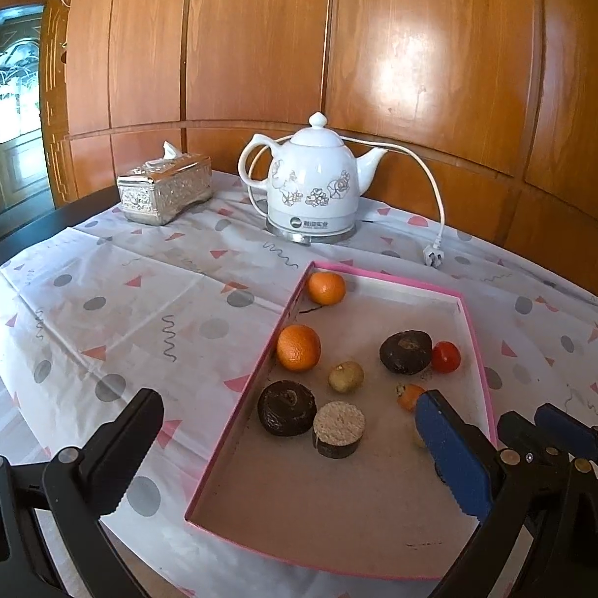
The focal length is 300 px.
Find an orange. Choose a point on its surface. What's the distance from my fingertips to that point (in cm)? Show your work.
Where the fingertips would meet: at (287, 379), depth ≈ 13.1 cm
Orange: at (297, 341), depth ≈ 23.8 cm
Ahead = object depth - fingertip depth = 23.8 - 13.1 = 10.7 cm
Right of the fingertips ≈ 0.8 cm
Down from the fingertips ≈ -0.3 cm
Distance = √(ahead² + right² + down²) = √(10.7² + 0.8² + (-0.3)²) = 10.7 cm
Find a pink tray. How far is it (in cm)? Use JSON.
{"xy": [377, 512], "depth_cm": 15.8}
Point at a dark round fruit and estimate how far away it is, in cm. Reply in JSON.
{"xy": [407, 352], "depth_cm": 24.4}
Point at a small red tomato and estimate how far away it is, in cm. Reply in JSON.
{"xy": [445, 361], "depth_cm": 24.6}
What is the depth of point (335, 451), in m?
0.182
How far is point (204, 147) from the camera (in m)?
0.672
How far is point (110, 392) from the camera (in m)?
0.222
